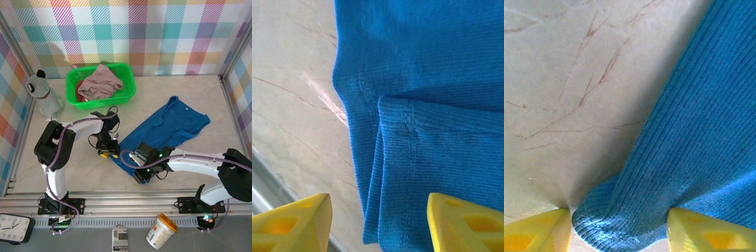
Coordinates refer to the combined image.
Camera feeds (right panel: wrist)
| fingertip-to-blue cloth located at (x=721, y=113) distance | 5.8 cm. |
